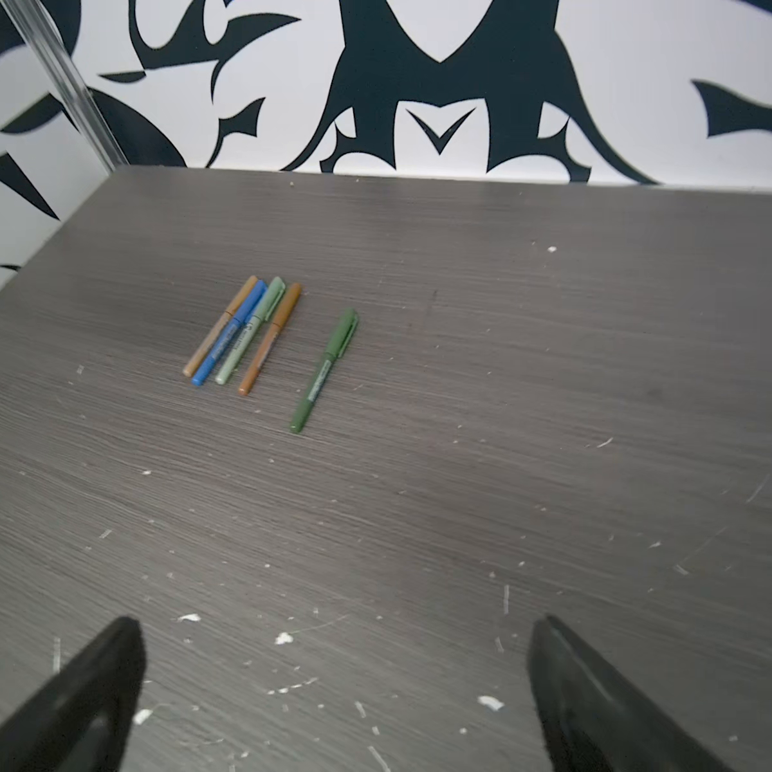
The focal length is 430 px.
the dark green pen near (323, 370) left or right of hand: left
the dark green pen near (323, 370) distance to camera (cm): 41.8
